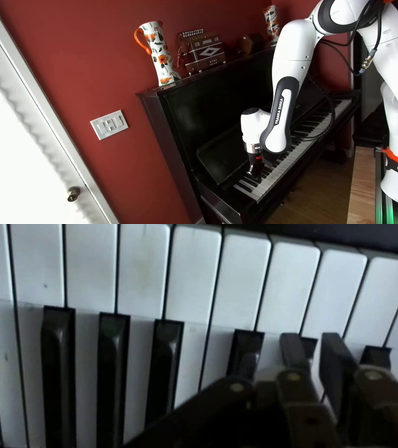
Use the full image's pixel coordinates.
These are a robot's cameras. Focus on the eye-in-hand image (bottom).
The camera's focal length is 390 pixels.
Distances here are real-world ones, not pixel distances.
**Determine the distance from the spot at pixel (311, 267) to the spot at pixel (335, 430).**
roughly 111 millimeters

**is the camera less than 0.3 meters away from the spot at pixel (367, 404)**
yes

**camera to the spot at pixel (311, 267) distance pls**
roughly 186 millimeters

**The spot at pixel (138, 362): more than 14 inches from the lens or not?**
no

